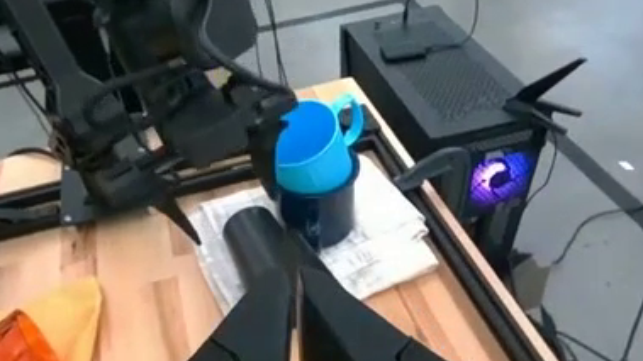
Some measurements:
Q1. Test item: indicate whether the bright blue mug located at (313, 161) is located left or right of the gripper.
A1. Going by the photo, right.

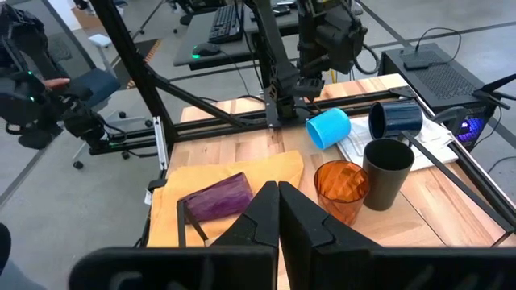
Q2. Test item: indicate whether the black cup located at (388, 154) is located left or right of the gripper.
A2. Going by the photo, right.

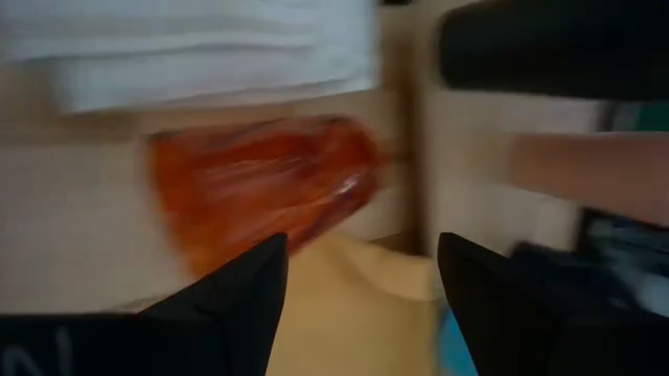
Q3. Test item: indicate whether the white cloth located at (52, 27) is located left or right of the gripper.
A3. Going by the photo, left.

